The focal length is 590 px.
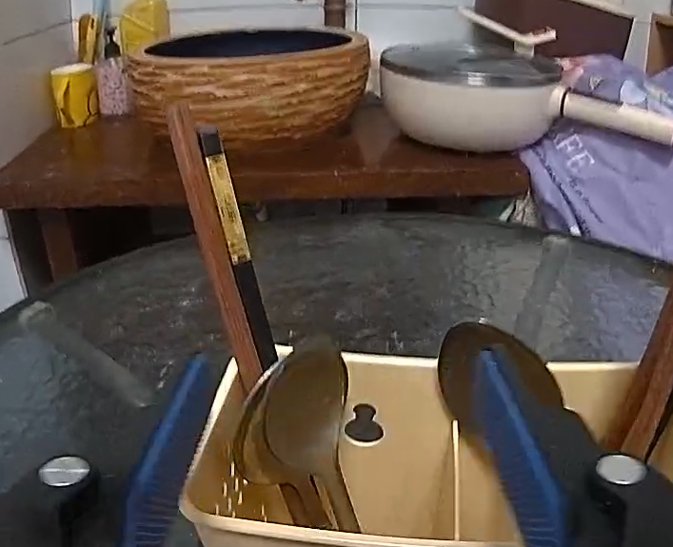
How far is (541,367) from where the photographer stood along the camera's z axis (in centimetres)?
16.3

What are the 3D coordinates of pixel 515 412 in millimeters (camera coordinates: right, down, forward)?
(29, 23, 92)

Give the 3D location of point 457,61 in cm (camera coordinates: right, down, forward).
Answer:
(17.7, -30.7, 79.9)

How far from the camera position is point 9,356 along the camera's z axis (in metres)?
0.413

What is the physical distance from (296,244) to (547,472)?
1.698ft

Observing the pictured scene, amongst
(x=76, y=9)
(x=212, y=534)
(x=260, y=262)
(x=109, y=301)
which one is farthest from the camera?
(x=76, y=9)

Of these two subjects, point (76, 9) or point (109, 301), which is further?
point (76, 9)

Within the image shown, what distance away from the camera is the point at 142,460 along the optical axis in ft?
0.277

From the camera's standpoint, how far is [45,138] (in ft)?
3.014

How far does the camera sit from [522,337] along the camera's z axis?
44.6cm

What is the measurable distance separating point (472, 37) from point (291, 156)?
546 mm

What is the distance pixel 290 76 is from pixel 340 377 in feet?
2.053

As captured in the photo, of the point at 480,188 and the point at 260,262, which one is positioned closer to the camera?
the point at 260,262

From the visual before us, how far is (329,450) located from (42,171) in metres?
0.765

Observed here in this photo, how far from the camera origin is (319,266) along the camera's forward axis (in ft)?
1.799

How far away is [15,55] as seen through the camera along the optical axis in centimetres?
80.5

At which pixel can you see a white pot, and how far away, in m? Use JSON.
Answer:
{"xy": [470, 100], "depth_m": 0.734}

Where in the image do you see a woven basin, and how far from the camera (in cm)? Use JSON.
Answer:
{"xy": [251, 90], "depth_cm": 72.4}

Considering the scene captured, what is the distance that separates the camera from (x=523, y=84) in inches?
28.71
